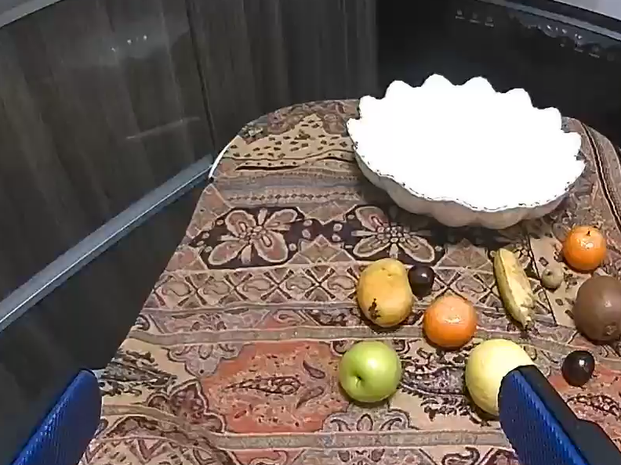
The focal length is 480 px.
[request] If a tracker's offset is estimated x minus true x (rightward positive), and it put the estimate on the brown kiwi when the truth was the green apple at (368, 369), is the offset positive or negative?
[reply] Positive
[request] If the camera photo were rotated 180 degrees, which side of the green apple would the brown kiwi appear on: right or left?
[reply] Left
